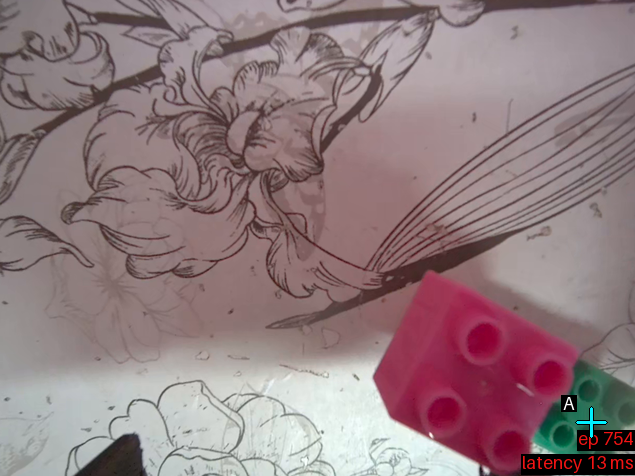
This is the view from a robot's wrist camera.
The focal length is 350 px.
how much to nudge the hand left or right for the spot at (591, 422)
Just about 8.9 centimetres to the right.
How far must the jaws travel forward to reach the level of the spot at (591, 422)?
1.7 centimetres forward.
